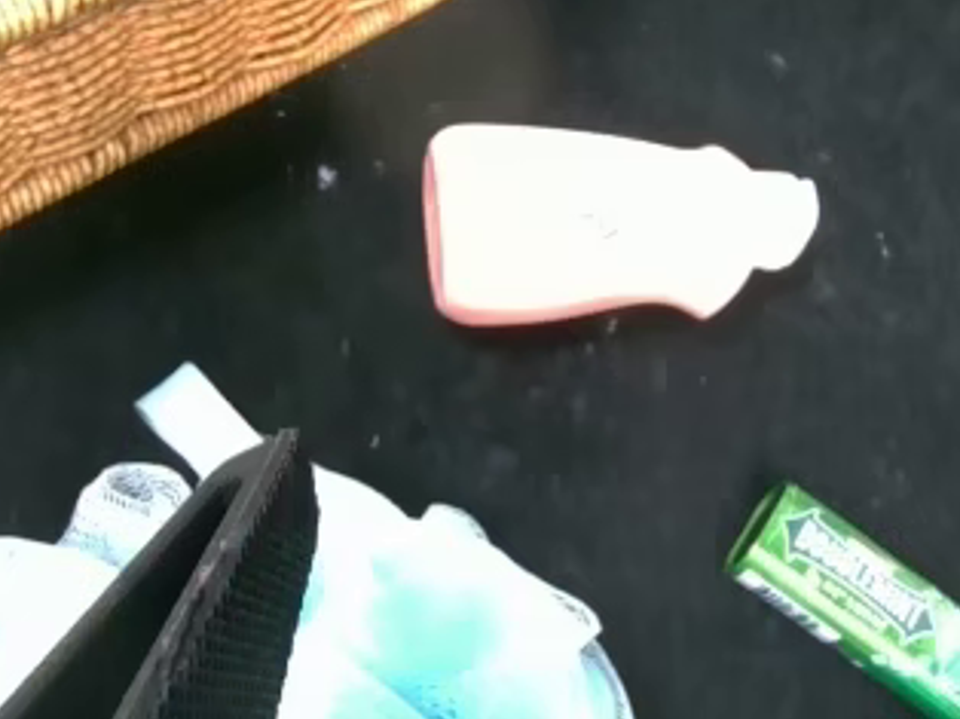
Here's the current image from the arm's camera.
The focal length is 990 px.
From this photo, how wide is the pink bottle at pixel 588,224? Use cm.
4.6 cm
